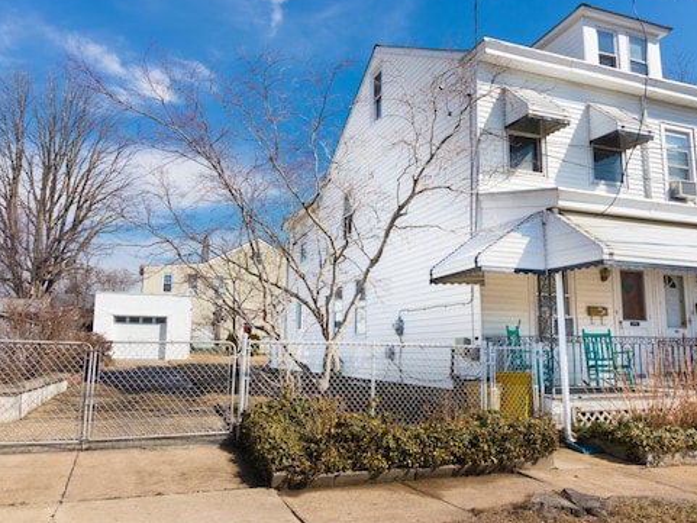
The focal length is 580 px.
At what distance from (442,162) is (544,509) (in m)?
8.84

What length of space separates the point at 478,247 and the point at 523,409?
288 centimetres

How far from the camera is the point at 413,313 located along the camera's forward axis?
13731 mm

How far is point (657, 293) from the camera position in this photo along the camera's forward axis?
491 inches

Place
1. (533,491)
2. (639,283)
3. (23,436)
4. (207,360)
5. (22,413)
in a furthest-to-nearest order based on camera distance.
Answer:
(207,360) > (639,283) > (22,413) > (23,436) > (533,491)

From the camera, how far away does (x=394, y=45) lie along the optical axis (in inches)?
589

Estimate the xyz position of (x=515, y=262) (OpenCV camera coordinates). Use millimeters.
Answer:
(2782, 23, 9586)

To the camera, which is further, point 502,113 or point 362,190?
point 362,190

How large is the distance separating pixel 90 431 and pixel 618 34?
1473 cm

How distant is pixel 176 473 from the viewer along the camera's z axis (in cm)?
660

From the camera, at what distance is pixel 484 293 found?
1114 cm

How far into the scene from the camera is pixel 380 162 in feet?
51.8

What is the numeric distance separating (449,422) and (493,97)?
7.50 m

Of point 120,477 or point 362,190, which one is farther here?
point 362,190

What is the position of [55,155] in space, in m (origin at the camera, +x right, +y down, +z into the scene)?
(-12.00, -4.35, 24.82)

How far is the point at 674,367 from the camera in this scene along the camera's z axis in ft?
32.1

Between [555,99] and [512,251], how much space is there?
492 centimetres

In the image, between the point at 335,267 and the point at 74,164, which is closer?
the point at 335,267

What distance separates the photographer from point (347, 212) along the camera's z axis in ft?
54.5

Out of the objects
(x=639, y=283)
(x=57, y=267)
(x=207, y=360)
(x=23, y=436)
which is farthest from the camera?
(x=207, y=360)

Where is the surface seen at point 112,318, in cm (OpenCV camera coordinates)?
(-1322, 318, 3367)

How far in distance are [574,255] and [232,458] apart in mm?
6053

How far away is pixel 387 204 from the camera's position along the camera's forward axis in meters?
15.2
